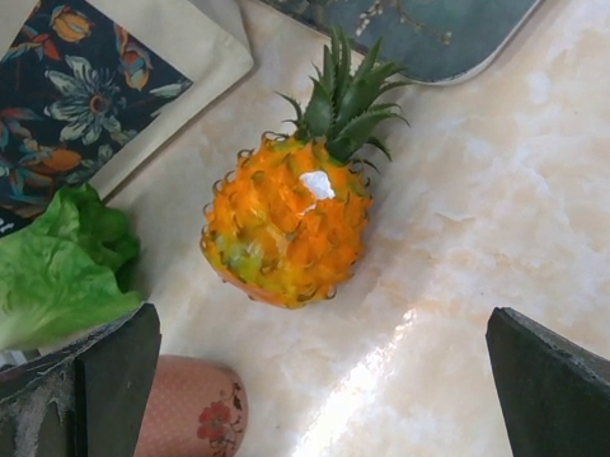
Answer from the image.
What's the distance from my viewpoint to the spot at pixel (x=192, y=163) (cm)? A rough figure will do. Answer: 52 centimeters.
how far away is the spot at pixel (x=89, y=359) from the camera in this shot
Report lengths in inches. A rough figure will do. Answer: 4 inches.
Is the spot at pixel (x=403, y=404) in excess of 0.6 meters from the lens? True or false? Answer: False.
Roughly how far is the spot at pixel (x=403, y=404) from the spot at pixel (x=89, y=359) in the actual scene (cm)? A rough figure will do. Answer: 26 centimeters.
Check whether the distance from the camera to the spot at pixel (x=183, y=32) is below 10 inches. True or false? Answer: False.
